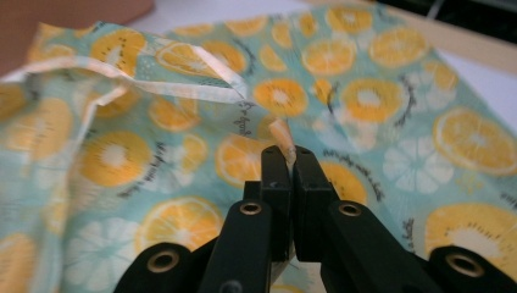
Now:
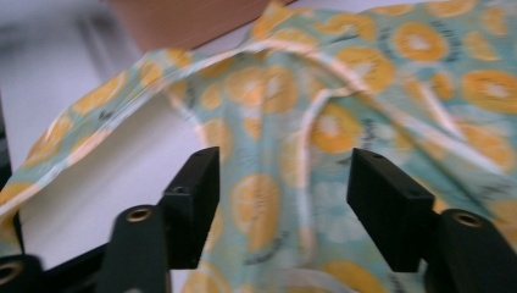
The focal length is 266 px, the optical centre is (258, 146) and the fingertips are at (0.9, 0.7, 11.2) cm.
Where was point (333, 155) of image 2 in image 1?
[112, 188]
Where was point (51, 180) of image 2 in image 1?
out of view
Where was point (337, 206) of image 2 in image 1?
[107, 247]
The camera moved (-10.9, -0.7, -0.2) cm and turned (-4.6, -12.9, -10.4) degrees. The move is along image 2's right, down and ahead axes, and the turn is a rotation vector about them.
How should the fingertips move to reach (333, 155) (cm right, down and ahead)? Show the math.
Match in image 1: (112, 188)
Lens distortion: small
Without the rotation = (112, 188) rotated by (4.6, 12.9, 10.4) degrees = (180, 144)
Shift in x = 180 - 333 = -153 px
Pixels from centre = 180 - 258 = -78 px
Depth = (focal length * move right - pixels from centre * move ahead) / shift = (266 * (-10.9) - (-78) * (-0.2)) / (-153) = (-2899.4 - 15.6) / (-153) = -2915 / (-153) = 19.1 cm
Right of the camera = (x - centre x) * depth / focal length = (333 - 258) * 19.1 / 266 = 5.4 cm
Down from the camera = (y - centre y) * depth / focal length = (155 - 146) * 19.1 / 266 = 0.6 cm
From the fingertips = (right, down, depth) - fingertips = (5.4, 0.6, 19.1) - (0.9, 0.7, 11.2) = (4.5, -0.1, 7.9) cm
Would closing now pinch that exact spot? no
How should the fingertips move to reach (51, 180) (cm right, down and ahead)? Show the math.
Match in image 1: out of view, so can't triangulate
Depth by eye ≈ 19.5 cm
Right of the camera = (x - centre x) * depth / focal length = (51 - 258) * 19.5 / 266 = -15.2 cm
Down from the camera = (y - centre y) * depth / focal length = (180 - 146) * 19.5 / 266 = 2.5 cm
From the fingertips = (right, down, depth) - fingertips = (-15.2, 2.5, 19.5) - (0.9, 0.7, 11.2) = (-16.1, 1.8, 8.3) cm
Would closing now pinch that exact spot? no
